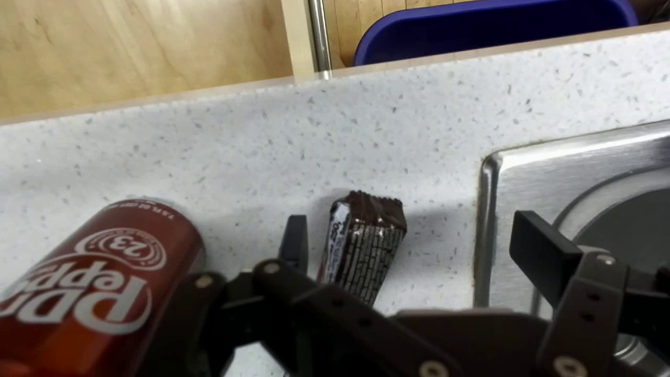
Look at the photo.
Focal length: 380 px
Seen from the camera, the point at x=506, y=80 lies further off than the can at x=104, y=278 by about 0.042 m.
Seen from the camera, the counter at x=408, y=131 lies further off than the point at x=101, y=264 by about 0.044 m.
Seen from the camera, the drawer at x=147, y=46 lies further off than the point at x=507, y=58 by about 0.134 m.
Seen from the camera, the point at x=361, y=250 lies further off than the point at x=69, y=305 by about 0.055 m.
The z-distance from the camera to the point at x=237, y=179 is 0.181 m.
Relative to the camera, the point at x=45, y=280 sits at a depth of 0.121 m.
